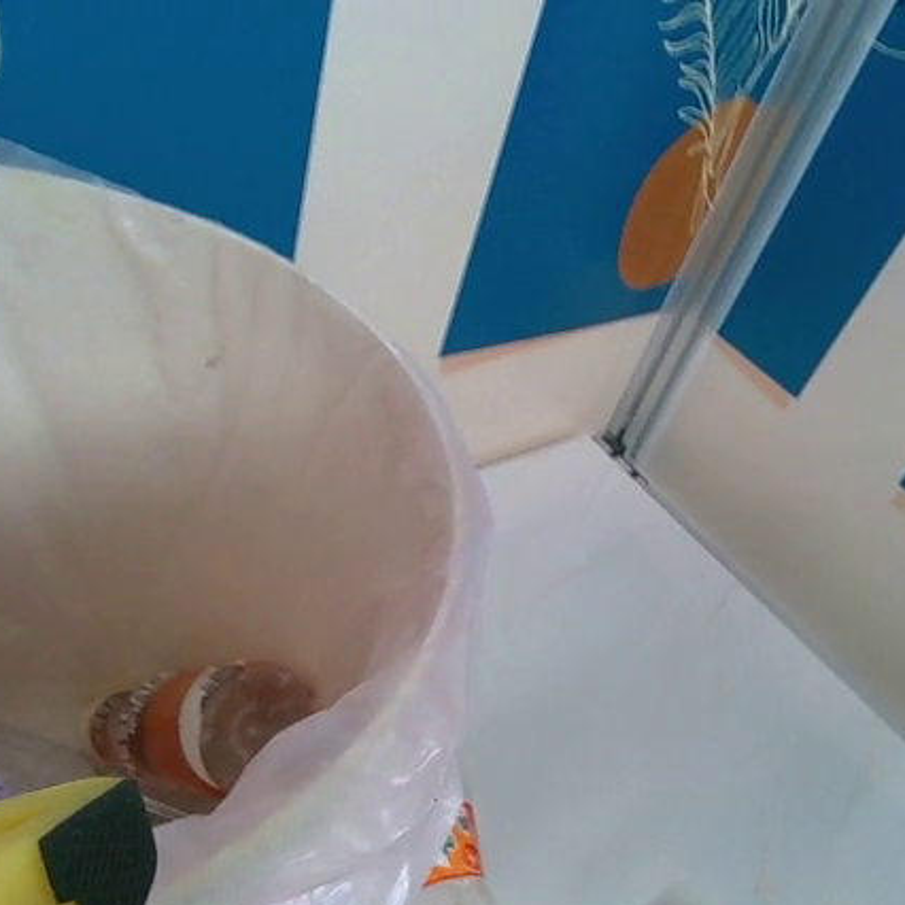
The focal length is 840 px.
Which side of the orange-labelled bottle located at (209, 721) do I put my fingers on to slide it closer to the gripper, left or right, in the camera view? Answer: left
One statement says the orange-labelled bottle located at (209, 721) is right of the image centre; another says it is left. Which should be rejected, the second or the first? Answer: the first
